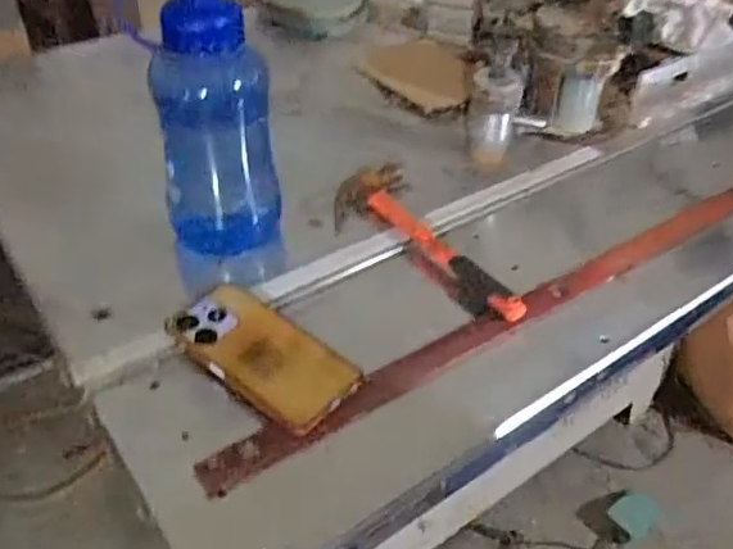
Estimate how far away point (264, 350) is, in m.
0.62
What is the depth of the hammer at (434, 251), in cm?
75.8
